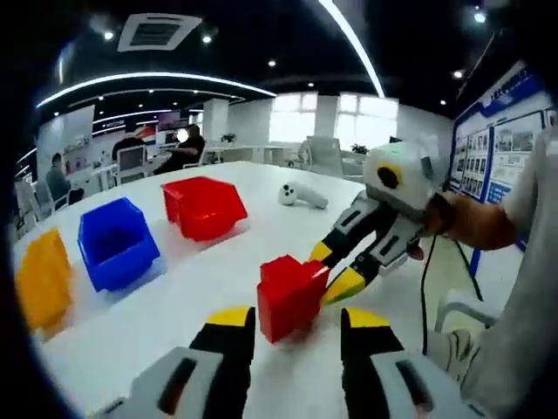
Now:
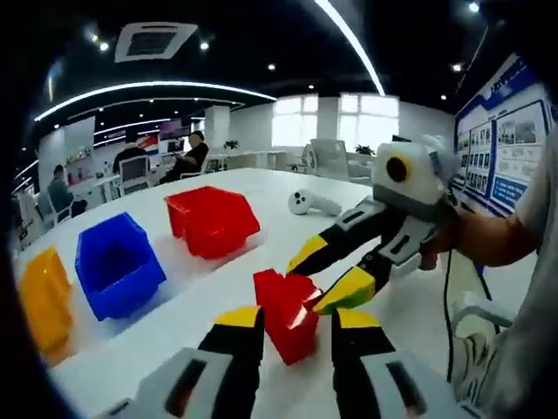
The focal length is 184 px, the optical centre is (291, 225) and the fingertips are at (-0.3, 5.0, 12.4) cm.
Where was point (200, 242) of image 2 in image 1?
[192, 226]
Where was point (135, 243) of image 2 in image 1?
[133, 224]
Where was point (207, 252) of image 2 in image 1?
[197, 235]
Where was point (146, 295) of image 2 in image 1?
[141, 269]
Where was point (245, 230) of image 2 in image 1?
[233, 216]
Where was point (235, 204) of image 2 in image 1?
[226, 193]
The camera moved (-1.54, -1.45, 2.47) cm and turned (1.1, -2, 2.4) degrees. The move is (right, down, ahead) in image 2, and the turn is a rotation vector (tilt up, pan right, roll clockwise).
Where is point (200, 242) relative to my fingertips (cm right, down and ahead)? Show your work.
Match in image 1: (192, 226)
Lens distortion: small
With the camera's turn undone = (192, 226) rotated by (-1.1, 2, -2.4) degrees = (200, 233)
Parallax in y = 233 − 242 = -9 px, too small to triangulate
Depth ≈ 24.2 cm
Right of the camera ≈ -13.3 cm
Down from the camera ≈ 2.4 cm
From the fingertips = (right, down, depth) − fingertips = (-13.3, 2.4, 24.2) − (-0.3, 5.0, 12.4) = (-13.0, -2.6, 11.8) cm
Between the fingers? no
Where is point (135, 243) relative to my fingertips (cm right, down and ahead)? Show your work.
Match in image 1: (133, 224)
Lens distortion: too large to triangulate
Depth ≈ 20.6 cm
Right of the camera ≈ -24.1 cm
Down from the camera ≈ 2.8 cm
From the fingertips = (right, down, depth) − fingertips = (-24.1, 2.8, 20.6) − (-0.3, 5.0, 12.4) = (-23.8, -2.2, 8.2) cm
Between the fingers? no
